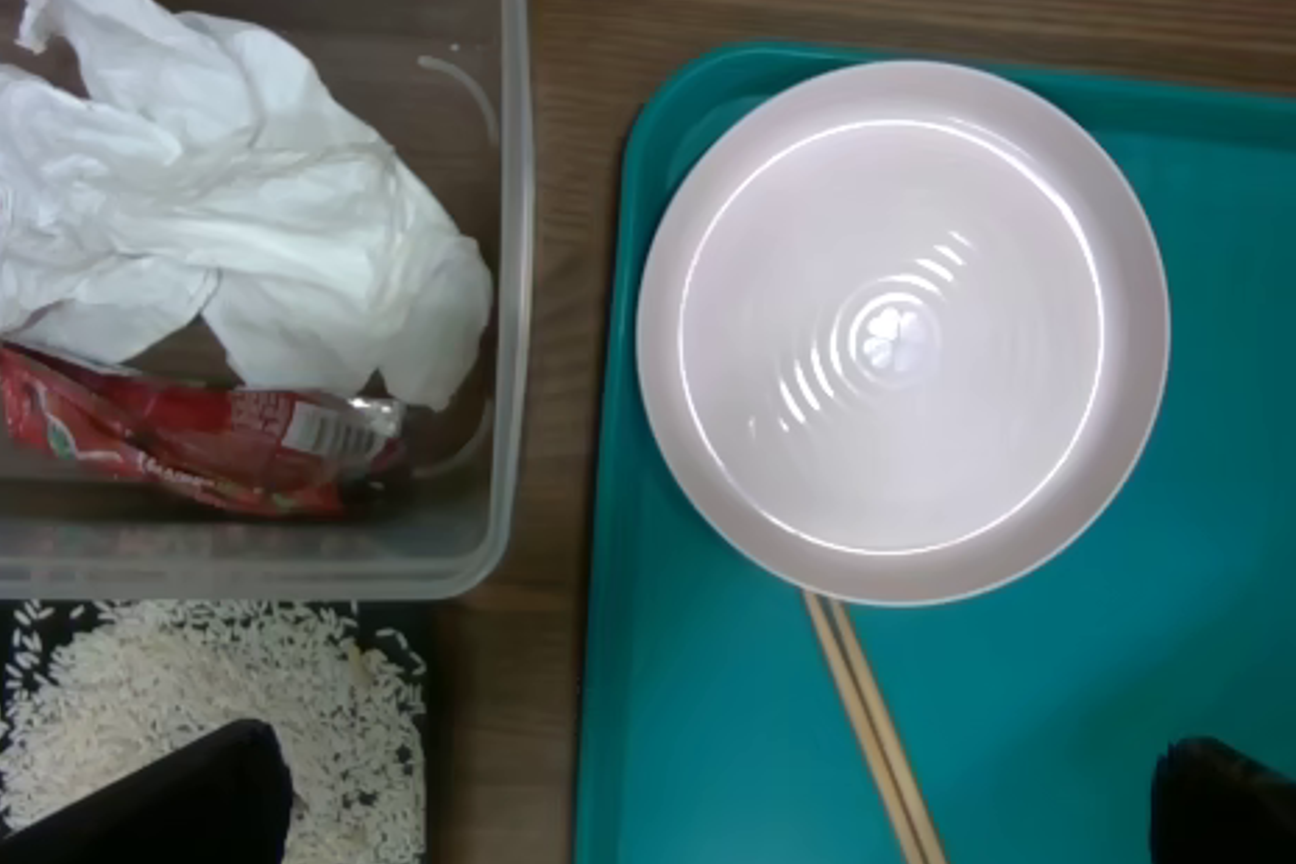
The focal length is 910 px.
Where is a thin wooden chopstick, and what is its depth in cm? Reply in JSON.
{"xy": [898, 787], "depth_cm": 34.9}
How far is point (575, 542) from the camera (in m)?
0.33
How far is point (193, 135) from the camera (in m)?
0.28
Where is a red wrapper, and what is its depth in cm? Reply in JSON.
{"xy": [255, 450], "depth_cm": 30.3}
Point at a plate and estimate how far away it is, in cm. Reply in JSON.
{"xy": [904, 307], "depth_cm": 32.7}
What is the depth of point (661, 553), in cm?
33.4
